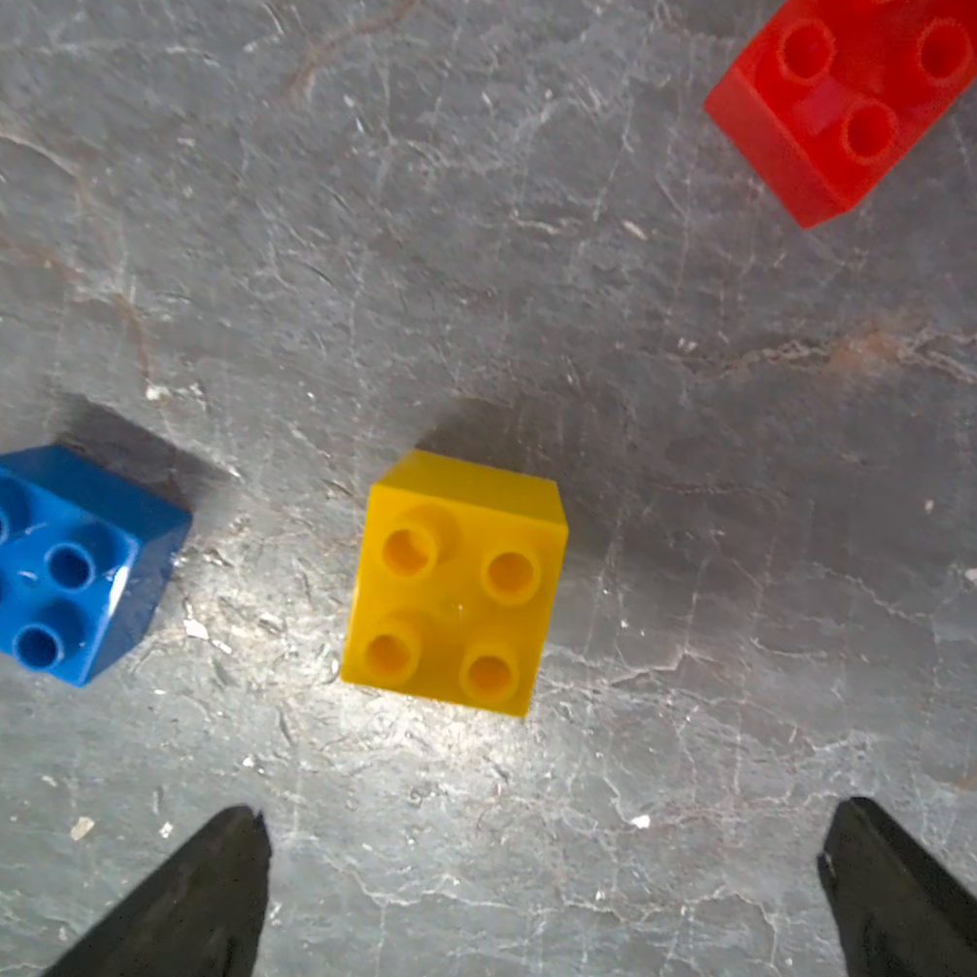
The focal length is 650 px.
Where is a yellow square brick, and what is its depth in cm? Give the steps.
Position in the image: (465, 527)
Endpoints: (359, 561), (554, 600)
Size in pixels = √((554 − 359)² + (600 − 561)²) = 199 px
Physical size ≈ 3.4 cm
Distance from the camera = focal length × physical size / size in pixels = 650 × 3.4 / 199 = 11.1 cm
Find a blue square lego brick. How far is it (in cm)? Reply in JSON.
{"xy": [50, 580], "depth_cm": 11.7}
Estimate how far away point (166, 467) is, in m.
0.137
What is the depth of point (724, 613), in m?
0.148
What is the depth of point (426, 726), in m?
0.150
